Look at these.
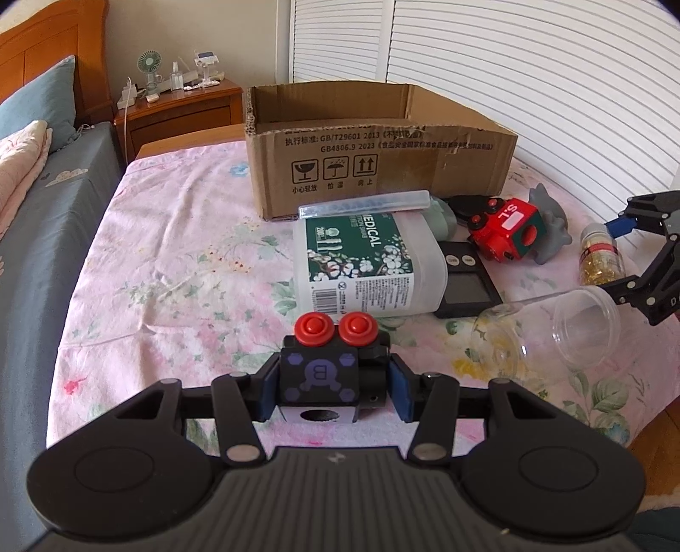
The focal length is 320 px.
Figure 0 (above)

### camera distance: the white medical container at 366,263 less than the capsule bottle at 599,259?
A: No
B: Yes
B

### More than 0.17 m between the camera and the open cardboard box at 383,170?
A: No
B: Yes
B

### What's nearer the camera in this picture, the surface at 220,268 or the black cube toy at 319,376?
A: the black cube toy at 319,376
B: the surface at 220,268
A

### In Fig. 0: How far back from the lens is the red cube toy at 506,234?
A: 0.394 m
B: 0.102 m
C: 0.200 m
C

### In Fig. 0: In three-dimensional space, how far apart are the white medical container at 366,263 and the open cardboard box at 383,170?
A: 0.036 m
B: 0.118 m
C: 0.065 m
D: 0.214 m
B

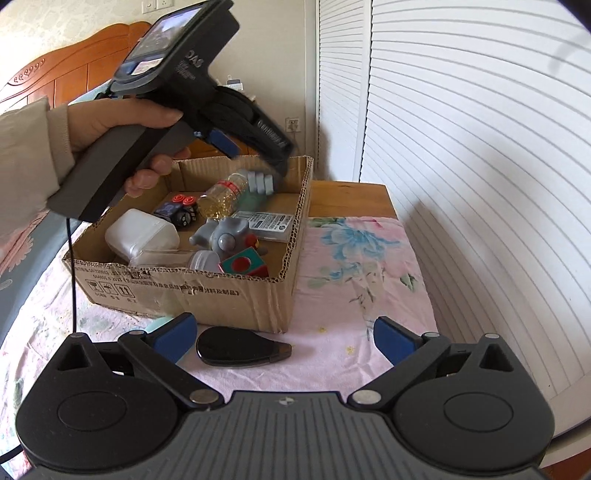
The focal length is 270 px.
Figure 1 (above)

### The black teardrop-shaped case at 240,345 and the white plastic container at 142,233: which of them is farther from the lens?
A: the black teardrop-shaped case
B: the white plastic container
B

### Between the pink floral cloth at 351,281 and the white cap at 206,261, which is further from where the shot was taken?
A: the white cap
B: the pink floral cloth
B

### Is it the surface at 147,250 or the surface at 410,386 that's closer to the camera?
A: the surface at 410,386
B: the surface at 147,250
A

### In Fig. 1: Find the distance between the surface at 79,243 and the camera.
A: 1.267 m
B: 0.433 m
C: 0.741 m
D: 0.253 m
D

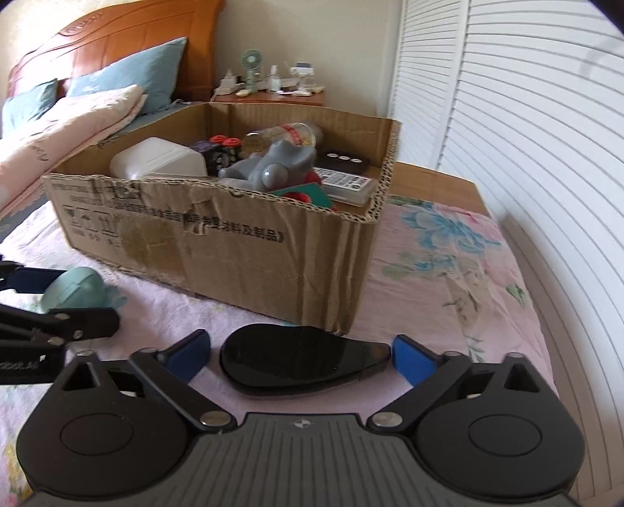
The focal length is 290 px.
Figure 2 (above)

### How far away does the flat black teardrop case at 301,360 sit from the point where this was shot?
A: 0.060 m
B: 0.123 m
B

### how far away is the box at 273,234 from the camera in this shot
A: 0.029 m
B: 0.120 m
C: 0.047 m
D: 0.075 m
B

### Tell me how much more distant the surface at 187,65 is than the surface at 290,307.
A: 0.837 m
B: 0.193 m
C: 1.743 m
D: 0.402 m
A

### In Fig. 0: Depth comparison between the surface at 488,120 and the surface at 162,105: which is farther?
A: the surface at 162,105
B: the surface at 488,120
A

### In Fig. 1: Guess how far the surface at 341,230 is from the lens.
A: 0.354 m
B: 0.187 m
A

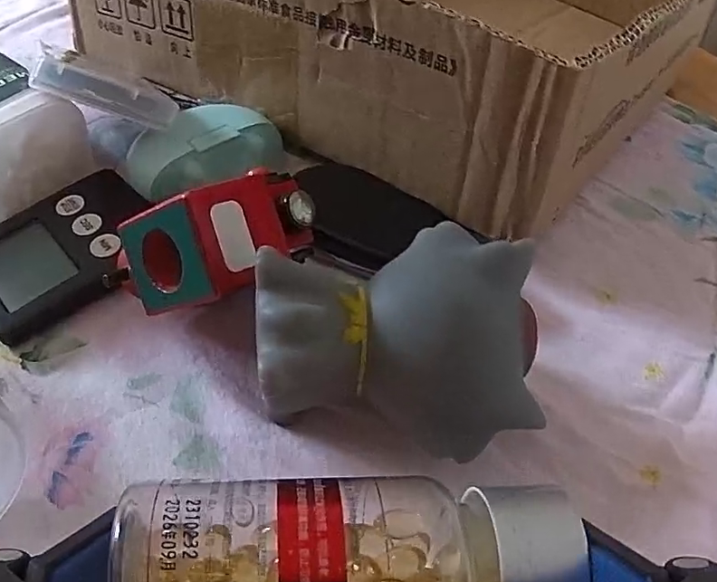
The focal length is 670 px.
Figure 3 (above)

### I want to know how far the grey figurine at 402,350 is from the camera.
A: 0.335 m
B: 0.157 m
B

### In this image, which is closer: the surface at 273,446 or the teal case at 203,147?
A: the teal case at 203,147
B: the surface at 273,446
B

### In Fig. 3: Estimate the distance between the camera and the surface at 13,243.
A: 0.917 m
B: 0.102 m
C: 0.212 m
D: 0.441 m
C

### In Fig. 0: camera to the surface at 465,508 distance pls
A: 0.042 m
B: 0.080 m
A

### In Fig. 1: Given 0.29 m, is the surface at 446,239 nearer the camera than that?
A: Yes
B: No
B

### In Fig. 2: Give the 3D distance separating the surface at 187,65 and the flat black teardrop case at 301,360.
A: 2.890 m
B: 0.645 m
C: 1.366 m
C

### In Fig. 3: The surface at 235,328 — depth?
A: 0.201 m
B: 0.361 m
A

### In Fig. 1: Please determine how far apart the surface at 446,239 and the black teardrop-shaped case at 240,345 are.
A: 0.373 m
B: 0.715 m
A

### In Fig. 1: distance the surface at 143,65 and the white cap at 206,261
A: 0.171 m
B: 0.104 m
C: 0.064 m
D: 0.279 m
A

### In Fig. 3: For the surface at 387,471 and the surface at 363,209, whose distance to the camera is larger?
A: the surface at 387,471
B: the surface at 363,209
B

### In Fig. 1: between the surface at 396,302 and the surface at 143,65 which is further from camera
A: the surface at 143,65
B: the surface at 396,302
B

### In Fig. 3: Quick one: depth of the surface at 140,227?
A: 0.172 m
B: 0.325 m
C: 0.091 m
A

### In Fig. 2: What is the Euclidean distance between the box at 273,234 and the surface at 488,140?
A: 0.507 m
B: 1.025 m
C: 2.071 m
A

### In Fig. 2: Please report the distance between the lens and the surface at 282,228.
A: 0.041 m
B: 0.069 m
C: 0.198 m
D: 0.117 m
D

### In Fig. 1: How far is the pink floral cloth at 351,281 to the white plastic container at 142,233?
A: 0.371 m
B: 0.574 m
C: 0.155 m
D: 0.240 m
D

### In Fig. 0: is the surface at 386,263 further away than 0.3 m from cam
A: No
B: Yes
A

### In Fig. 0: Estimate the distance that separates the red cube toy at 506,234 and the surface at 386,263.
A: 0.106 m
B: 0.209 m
A

